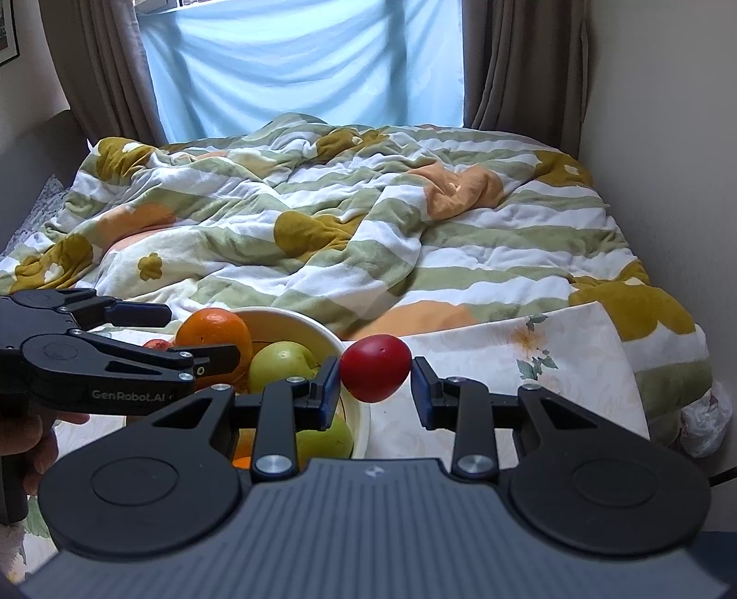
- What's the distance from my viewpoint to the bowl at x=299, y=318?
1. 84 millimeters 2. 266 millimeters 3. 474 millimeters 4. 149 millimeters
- 2. 266 millimeters
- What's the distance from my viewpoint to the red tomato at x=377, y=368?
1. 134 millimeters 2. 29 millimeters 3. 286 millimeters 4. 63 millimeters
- 1. 134 millimeters
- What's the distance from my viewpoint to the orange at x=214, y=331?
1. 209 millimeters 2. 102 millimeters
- 1. 209 millimeters
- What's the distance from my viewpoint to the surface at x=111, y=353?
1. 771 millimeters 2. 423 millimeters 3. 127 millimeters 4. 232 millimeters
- 3. 127 millimeters
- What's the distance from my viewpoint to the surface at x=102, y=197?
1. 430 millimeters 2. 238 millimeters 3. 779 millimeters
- 3. 779 millimeters
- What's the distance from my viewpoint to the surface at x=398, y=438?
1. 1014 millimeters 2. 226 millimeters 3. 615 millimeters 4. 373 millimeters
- 2. 226 millimeters
